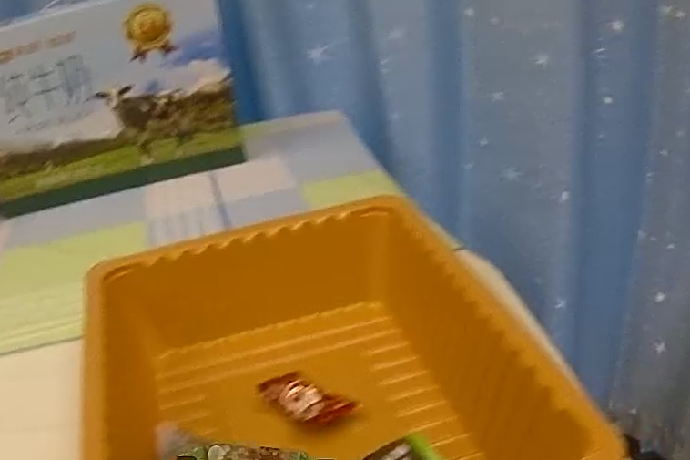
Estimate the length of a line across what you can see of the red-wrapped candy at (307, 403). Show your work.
Actual span: about 5.0 cm
Edge pixels: (263, 381), (340, 420)
Span in pixels = sqrt((340 - 263)^2 + (420 - 381)^2) = 86 px
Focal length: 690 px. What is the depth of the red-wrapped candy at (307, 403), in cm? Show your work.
Depth = focal length * actual span / span in pixels = 690 * 5.0 / 86 = 40.1 cm
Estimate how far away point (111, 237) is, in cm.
62.2
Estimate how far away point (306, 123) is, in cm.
80.3
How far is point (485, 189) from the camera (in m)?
0.902
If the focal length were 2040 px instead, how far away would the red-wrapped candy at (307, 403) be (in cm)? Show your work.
Depth = focal length * actual span / span in pixels = 2040 * 5.0 / 86 = 118.6 cm
